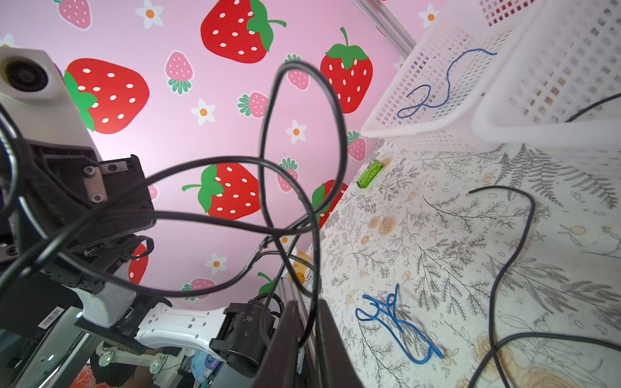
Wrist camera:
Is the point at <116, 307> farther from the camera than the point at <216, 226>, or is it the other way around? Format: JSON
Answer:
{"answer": "point at <216, 226>"}
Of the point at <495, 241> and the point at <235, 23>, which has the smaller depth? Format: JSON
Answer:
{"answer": "point at <495, 241>"}
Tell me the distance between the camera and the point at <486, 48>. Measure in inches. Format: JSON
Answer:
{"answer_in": 16.9}
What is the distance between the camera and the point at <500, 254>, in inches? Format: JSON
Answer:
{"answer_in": 8.8}
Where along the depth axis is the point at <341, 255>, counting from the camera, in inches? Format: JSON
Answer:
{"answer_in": 18.6}
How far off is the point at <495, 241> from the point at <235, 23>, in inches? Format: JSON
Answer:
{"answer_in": 27.7}
